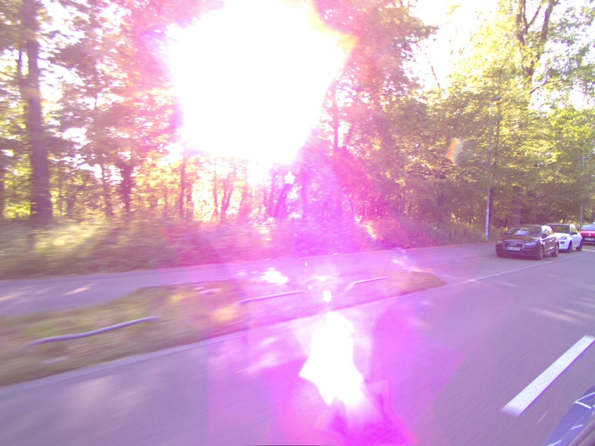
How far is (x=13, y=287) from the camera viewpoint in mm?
6719

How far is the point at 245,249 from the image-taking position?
11299 mm

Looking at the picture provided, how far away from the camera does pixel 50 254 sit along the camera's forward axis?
808 cm

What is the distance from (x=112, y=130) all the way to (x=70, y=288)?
13.7 metres

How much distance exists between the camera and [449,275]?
10127 millimetres

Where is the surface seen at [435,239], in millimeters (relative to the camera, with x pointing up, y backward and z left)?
(-810, -19303, -7165)

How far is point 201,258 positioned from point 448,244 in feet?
45.0

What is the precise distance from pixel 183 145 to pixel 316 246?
6.24m

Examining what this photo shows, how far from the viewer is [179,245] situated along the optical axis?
9.86 meters

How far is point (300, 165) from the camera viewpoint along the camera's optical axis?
40.1 ft

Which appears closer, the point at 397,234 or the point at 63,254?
the point at 63,254

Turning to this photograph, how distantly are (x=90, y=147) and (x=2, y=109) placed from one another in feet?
27.6

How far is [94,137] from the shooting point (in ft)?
46.9

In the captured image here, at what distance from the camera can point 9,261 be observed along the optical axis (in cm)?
766

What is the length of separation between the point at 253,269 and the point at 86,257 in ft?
12.9

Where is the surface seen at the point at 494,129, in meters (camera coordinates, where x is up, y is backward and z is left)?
(5.35, -22.25, -11.75)

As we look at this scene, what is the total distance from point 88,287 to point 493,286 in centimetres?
871

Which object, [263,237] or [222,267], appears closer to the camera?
[222,267]

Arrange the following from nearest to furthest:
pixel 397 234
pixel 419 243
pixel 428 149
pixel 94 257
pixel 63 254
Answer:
pixel 63 254 → pixel 94 257 → pixel 397 234 → pixel 419 243 → pixel 428 149

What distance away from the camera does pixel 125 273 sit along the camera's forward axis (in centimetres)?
842

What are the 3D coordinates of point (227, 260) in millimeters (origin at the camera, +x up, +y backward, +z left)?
(-1064, -10788, 2061)

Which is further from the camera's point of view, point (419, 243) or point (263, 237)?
point (419, 243)

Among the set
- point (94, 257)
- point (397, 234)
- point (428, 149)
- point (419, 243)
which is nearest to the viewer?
point (94, 257)
